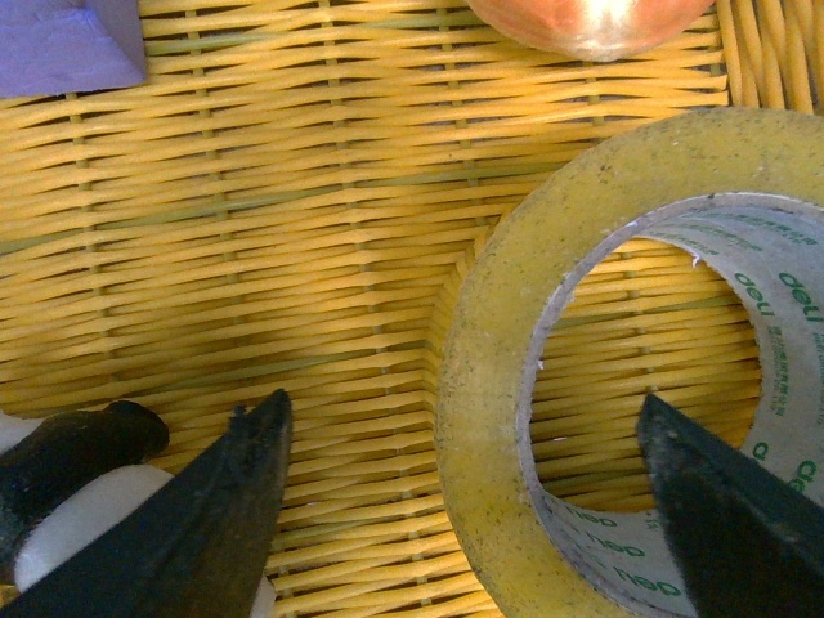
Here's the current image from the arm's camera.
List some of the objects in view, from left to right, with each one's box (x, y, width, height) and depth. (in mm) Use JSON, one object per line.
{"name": "purple block", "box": [0, 0, 147, 98], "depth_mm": 109}
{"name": "clear tape roll", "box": [436, 108, 388, 510], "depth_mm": 91}
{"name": "orange round object", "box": [467, 0, 245, 62], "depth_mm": 112}

